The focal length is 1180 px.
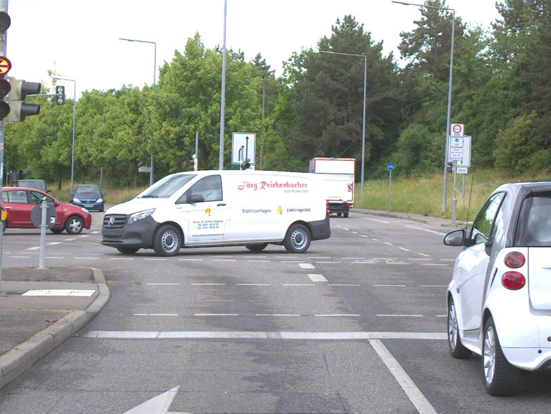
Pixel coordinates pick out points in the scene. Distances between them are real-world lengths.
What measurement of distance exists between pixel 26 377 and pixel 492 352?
3.55 meters

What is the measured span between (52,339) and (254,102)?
59.9m

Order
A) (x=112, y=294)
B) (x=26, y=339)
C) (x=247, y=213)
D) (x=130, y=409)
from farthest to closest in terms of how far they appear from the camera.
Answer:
(x=247, y=213) → (x=112, y=294) → (x=26, y=339) → (x=130, y=409)

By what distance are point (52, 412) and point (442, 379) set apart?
10.2 feet

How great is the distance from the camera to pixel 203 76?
7014 cm

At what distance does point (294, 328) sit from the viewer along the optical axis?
12542mm

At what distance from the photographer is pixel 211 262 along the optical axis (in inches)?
916

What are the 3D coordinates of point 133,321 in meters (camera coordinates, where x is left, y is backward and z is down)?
(1.58, -13.12, 1.27)

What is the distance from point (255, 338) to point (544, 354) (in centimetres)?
420

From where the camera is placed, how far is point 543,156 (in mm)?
77814

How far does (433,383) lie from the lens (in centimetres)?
910

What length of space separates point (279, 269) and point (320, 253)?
5914mm

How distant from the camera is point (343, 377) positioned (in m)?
9.37

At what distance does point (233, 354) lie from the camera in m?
10.7

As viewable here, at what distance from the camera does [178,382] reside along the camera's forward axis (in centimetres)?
906

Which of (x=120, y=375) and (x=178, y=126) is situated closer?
(x=120, y=375)

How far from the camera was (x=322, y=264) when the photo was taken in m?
22.8

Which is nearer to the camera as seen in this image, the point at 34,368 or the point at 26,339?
the point at 34,368

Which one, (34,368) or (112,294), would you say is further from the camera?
(112,294)

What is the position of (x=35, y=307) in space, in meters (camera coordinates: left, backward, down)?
(2.84, -13.98, 1.18)

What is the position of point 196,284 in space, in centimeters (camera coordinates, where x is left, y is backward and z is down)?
(121, -1803, 117)

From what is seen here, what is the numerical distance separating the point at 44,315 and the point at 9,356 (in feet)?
9.66

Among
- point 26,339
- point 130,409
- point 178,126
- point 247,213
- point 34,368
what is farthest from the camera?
point 178,126
